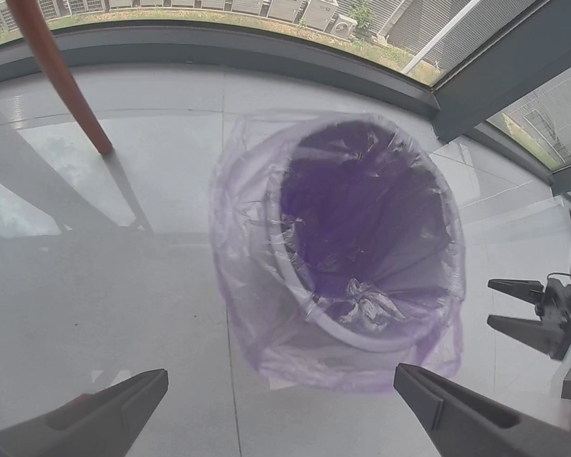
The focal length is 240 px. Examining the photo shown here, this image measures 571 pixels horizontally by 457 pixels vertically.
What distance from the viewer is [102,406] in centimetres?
4.6

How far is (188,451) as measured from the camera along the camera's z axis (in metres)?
0.28

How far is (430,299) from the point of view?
0.724 feet

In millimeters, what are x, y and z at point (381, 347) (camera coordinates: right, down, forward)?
(76, 92, 171)

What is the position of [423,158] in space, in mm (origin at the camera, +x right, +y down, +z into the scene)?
(153, -79, 249)

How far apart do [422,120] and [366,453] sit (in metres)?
0.90

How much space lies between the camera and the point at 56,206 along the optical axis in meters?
0.31

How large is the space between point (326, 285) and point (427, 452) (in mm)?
570

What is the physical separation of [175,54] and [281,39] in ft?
0.80

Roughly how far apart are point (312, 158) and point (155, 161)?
0.31m

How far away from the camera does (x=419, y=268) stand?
25.9cm

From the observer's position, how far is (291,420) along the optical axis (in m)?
0.34

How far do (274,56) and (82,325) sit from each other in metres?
0.63

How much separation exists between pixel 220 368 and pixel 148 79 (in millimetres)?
567

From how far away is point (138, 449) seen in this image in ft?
0.83

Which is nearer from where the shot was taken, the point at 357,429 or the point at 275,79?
the point at 357,429

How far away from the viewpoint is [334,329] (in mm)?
166

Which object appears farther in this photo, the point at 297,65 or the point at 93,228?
the point at 297,65

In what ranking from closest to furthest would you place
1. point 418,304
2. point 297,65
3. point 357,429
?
point 418,304, point 357,429, point 297,65

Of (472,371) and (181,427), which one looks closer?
(181,427)

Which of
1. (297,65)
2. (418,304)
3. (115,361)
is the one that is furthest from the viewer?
(297,65)

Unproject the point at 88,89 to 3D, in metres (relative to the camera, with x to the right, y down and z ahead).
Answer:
(-0.397, -0.297, 0.376)

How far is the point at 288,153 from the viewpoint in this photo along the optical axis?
192 mm
